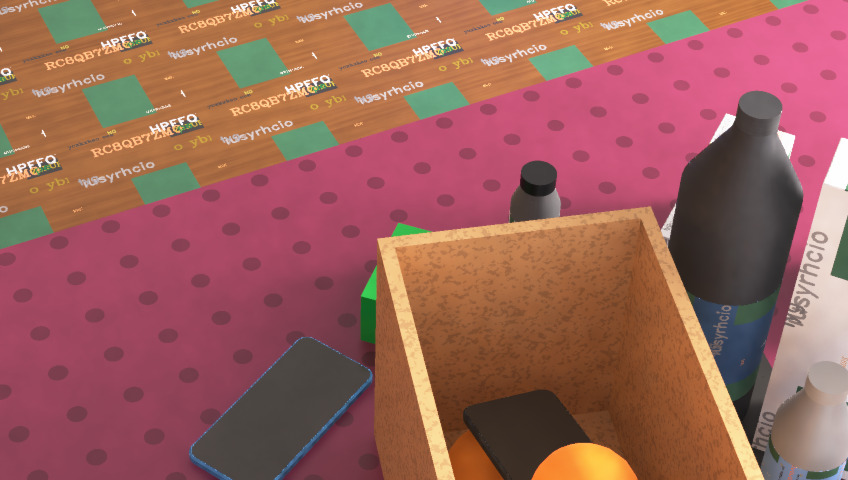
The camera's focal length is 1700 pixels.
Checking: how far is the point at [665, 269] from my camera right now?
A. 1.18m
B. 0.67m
A.
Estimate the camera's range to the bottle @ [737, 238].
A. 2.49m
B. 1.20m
B.
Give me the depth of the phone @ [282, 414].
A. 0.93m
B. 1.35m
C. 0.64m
B.
